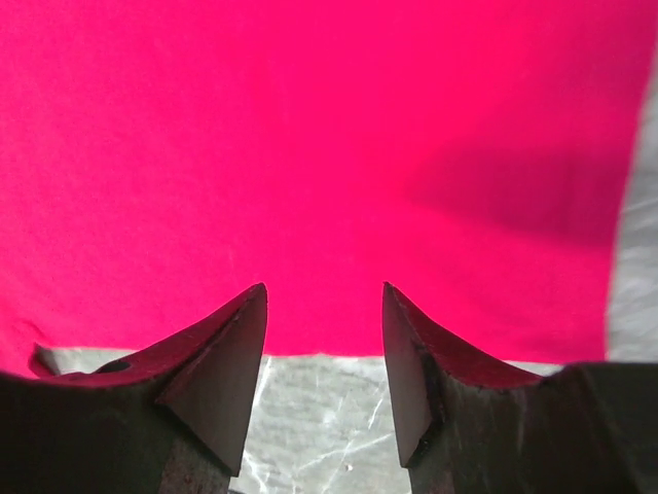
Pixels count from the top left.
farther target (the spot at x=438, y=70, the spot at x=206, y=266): The spot at x=206, y=266
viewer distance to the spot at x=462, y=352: 8.5 cm
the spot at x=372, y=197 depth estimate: 19.1 cm
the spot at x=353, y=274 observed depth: 21.4 cm
